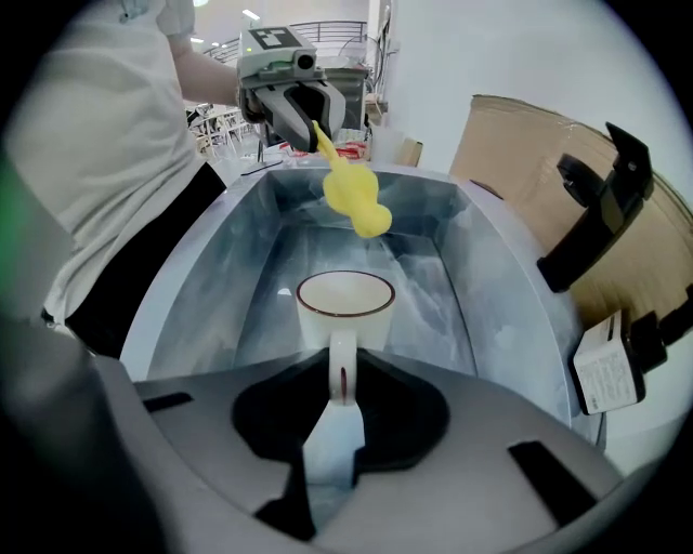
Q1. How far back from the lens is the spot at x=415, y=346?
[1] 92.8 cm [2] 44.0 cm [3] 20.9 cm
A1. [3] 20.9 cm

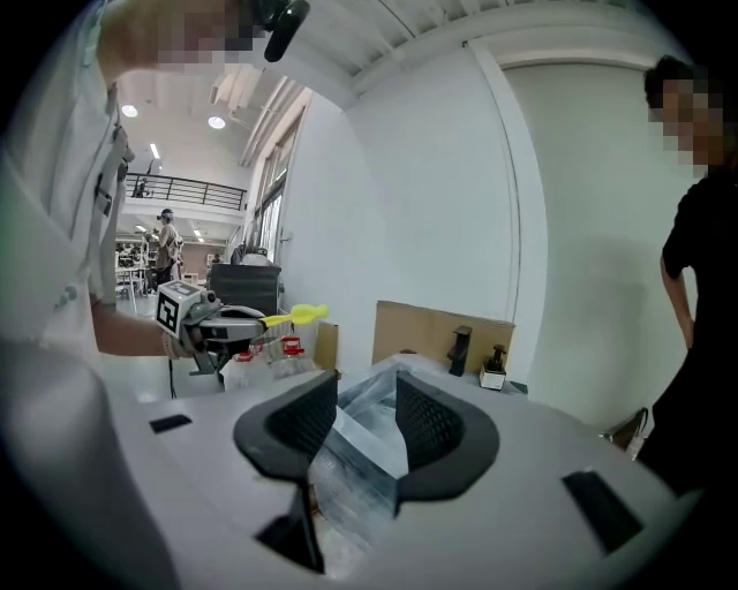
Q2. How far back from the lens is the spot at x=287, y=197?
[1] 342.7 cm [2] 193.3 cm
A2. [2] 193.3 cm

